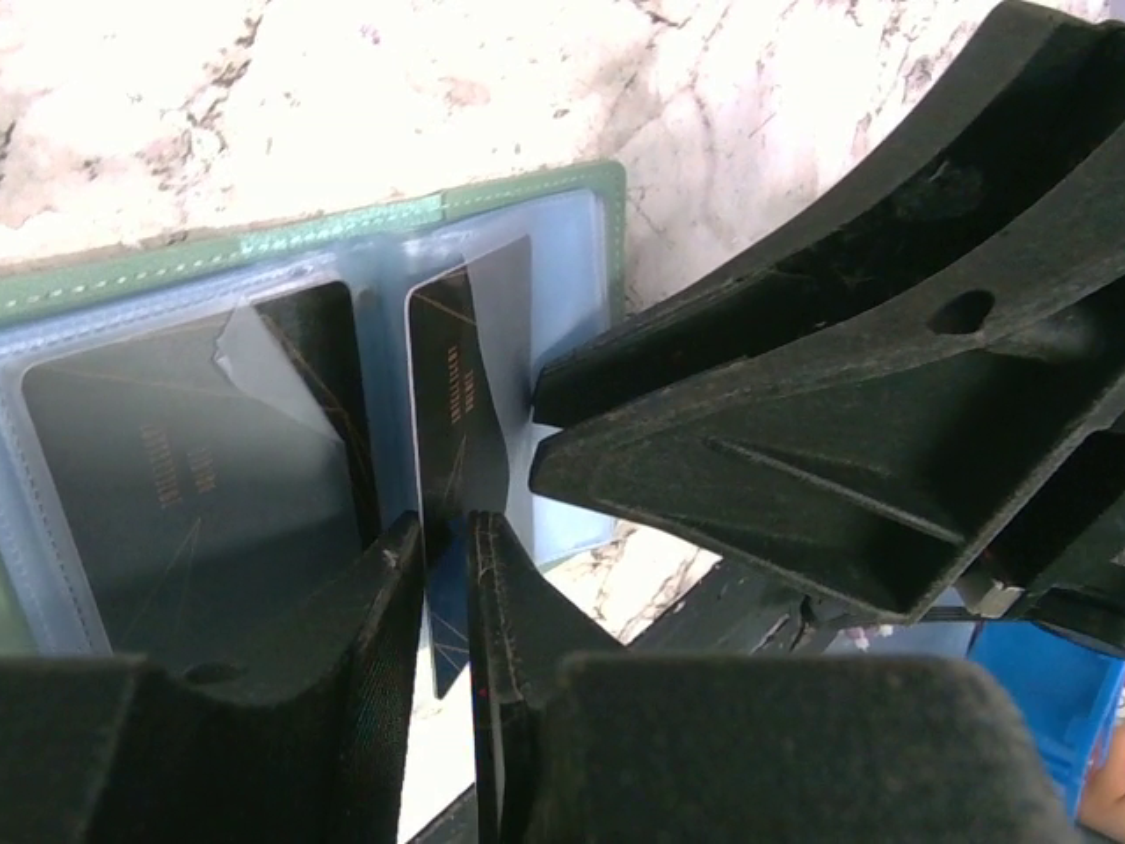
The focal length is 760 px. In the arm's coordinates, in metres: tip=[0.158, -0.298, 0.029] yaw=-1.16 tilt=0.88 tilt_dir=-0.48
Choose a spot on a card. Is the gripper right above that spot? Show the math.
Card: pixel (199, 421)
Spot straight below the gripper: (440, 523)
Error right in the image ≈ -0.041 m
Error up in the image ≈ 0.029 m
Image right, in the arm's axes = (cos(yaw), sin(yaw)) = (cos(-1.16), sin(-1.16)) = (0.399, -0.917)
Image up, in the arm's axes = (-sin(yaw), cos(yaw)) = (0.917, 0.399)
Move = error right * image right + error up * image up = -0.041 * (0.399, -0.917) + 0.029 * (0.917, 0.399) = (0.010, 0.049) m
Goal = tip + move = (0.158, -0.298) + (0.010, 0.049) = (0.168, -0.249) m
Distance to move = sqrt(0.010^2 + 0.049^2) = 0.050 m
Lined up (within 0.02 m)? 0.050 >= 0.02, so no
